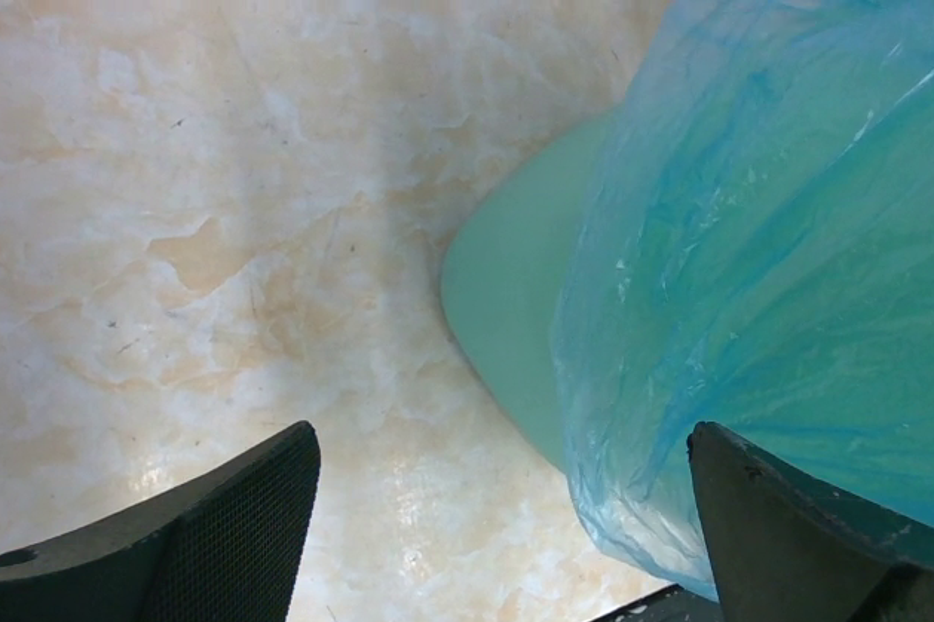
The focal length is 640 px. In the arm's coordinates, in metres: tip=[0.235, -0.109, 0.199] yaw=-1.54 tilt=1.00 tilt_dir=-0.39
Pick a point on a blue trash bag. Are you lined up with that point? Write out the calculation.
Blue trash bag: pixel (789, 297)
Where the gripper would land if lowered straight down: (295, 399)
Offset right in the picture ≈ 0.050 m
Offset up in the picture ≈ 0.032 m
Picture right, in the arm's axes = (cos(yaw), sin(yaw)) = (cos(-1.54), sin(-1.54)) = (0.031, -1.000)
Picture up, in the arm's axes = (-sin(yaw), cos(yaw)) = (1.000, 0.031)
Move = offset right · picture right + offset up · picture up = 0.050 · (0.031, -1.000) + 0.032 · (1.000, 0.031) = (0.034, -0.049) m
Goal = tip + move = (0.235, -0.109) + (0.034, -0.049) = (0.269, -0.158) m
Distance to move = √(0.034² + (-0.049)²) = 0.060 m
Lined up (within 0.02 m)? 0.060 ≥ 0.02, so no
